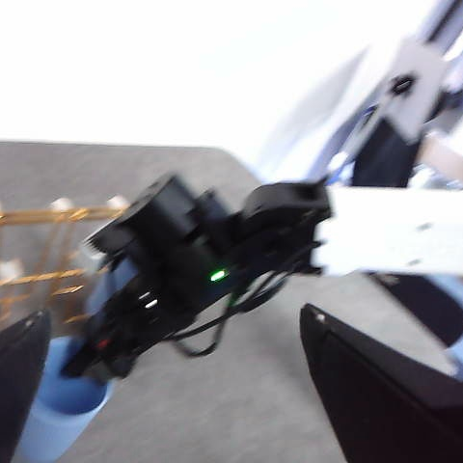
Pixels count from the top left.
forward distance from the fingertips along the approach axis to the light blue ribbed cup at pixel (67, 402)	26 cm
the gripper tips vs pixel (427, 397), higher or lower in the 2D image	higher
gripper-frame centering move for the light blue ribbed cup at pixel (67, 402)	left by 12 cm and down by 26 cm
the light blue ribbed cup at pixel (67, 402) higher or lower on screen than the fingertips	lower
